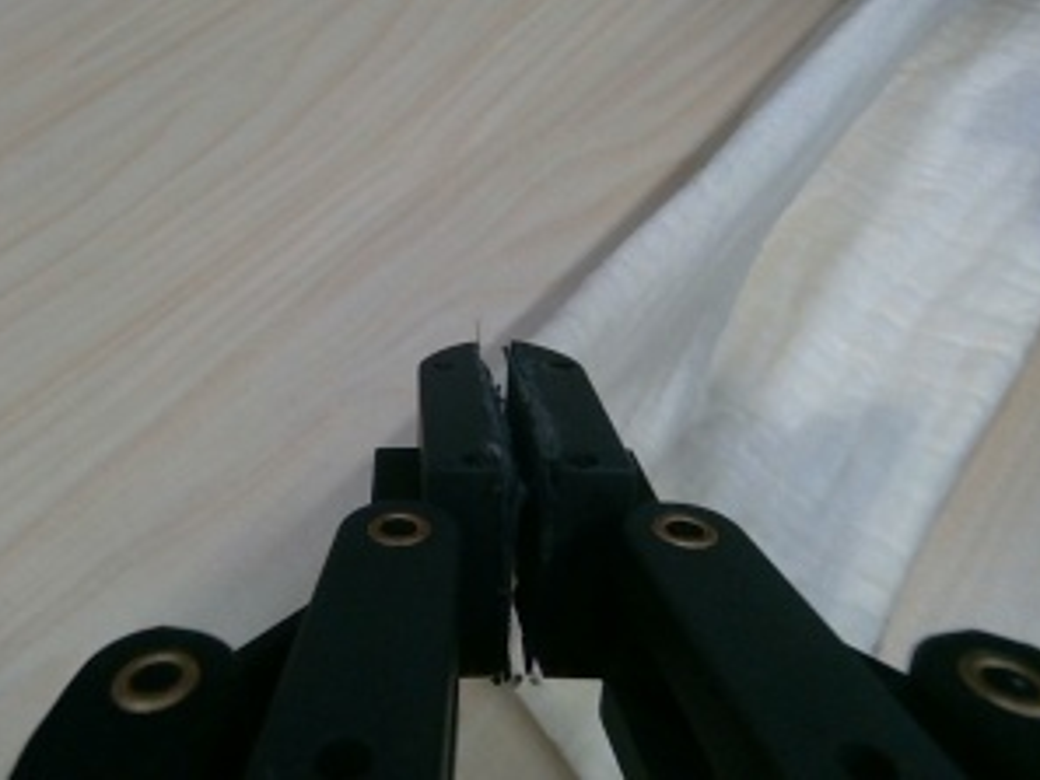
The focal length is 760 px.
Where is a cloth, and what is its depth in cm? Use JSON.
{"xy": [800, 327], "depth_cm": 19.7}
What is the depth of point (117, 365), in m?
0.199
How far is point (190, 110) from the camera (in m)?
0.249
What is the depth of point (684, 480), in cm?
17.8
